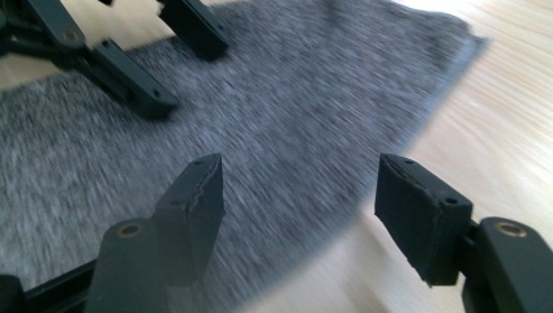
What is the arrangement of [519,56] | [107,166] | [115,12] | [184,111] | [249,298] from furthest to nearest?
[115,12], [519,56], [184,111], [107,166], [249,298]

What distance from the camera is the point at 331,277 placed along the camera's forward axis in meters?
0.106

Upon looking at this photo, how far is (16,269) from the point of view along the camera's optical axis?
0.087m

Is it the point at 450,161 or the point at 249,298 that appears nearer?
the point at 249,298

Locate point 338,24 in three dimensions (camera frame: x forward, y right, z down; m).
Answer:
(0.176, 0.039, -0.083)

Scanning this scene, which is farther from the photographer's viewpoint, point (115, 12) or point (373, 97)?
point (115, 12)

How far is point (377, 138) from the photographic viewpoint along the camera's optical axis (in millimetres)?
121

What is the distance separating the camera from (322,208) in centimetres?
10.0

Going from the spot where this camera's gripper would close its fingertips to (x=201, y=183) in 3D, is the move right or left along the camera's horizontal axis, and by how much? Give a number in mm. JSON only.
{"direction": "left", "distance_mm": 29}

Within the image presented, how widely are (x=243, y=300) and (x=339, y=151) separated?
0.212ft

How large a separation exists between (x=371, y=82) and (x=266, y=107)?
0.057m

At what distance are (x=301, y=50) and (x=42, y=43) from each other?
119 mm

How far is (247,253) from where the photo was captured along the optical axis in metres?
0.091

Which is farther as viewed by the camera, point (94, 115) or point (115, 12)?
point (115, 12)

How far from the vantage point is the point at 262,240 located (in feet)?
0.305

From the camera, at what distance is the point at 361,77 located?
148mm

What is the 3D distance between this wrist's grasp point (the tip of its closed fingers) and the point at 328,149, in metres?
0.017

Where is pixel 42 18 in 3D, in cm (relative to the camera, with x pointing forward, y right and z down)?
(10.2, -8.4, -5.0)

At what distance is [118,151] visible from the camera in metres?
0.111

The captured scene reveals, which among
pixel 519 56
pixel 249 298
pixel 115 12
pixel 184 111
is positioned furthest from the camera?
pixel 115 12

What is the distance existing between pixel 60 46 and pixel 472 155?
182 millimetres

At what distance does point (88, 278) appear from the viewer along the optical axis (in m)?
0.062

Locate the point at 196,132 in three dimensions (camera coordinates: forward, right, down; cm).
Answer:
(12.1, -3.4, -1.1)

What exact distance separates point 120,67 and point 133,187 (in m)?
0.043

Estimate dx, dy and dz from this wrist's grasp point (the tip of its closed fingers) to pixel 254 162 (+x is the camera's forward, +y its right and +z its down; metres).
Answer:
(-0.003, -0.017, -0.006)

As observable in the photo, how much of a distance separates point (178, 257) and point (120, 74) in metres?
0.072

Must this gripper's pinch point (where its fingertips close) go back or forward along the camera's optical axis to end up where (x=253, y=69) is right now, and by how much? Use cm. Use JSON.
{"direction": "forward", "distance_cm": 3.9}
